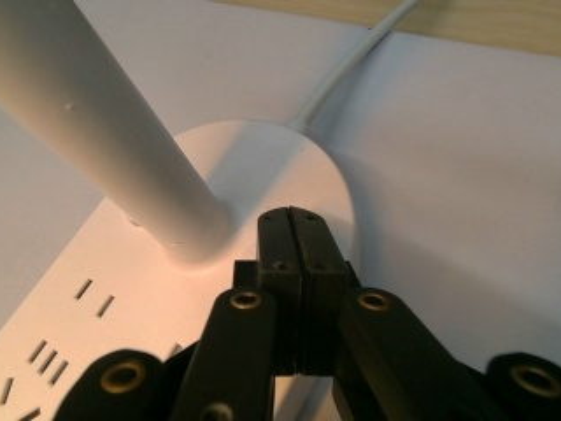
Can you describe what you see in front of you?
My black gripper is in front of a white base with a rounded end, slots in its top and a thick round post rising from it. A pale cord leads away from the rounded end across a plain, light surface. A strip of light wood shows along the top edge.
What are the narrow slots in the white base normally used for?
They look like power outlet slots, which are used for plugging in electrical devices.
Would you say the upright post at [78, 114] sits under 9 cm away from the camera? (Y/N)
Y
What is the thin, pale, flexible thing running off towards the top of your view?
It's a white cable coming out of the rounded end of the white base.
